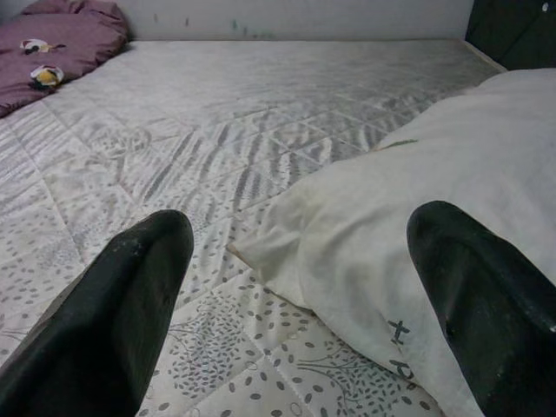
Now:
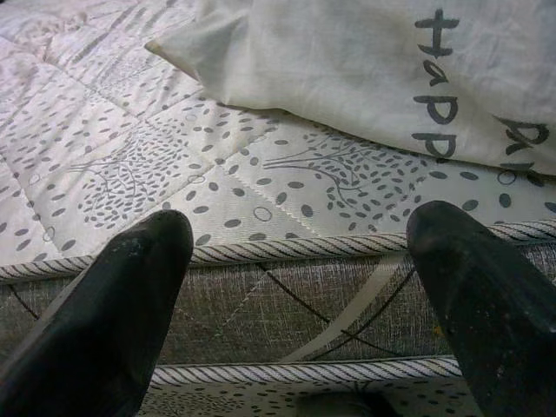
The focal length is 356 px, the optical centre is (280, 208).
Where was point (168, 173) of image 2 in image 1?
[232, 355]
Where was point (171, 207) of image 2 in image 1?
[235, 388]
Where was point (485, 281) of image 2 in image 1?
on the gripper
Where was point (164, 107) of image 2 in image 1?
[224, 279]
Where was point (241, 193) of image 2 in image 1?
[282, 387]
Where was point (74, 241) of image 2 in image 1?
[168, 404]
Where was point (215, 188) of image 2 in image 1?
[265, 378]
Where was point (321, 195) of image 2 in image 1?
[334, 401]
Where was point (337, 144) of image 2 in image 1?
[346, 357]
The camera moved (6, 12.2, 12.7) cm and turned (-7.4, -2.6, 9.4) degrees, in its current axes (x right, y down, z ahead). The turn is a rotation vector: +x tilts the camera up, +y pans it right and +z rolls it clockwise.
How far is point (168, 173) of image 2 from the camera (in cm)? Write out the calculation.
Match in image 1: (232, 355)
Lens distortion: small
Corrected for the turn = (232, 355) rotated by (7.4, 2.6, -9.4) degrees = (270, 308)
Shift in y = 308 - 173 = 135 px
Pixels from centre = 308 - 208 = 100 px
Depth = (focal length × move down - pixels from centre × move ahead) / shift = (356 × 12.2 - 100 × 12.7) / 135 = (4343.2 - 1270) / 135 = 3073.2 / 135 = 22.8 cm
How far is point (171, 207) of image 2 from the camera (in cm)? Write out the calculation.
Match in image 1: (235, 388)
Lens distortion: small
Corrected for the turn = (235, 388) rotated by (7.4, 2.6, -9.4) degrees = (278, 337)
Shift in y = 337 - 207 = 130 px
Pixels from centre = 337 - 208 = 129 px
Depth = (focal length × move down - pixels from centre × move ahead) / shift = (356 × 12.2 - 129 × 12.7) / 130 = (4343.2 - 1638.3) / 130 = 2704.9 / 130 = 20.8 cm
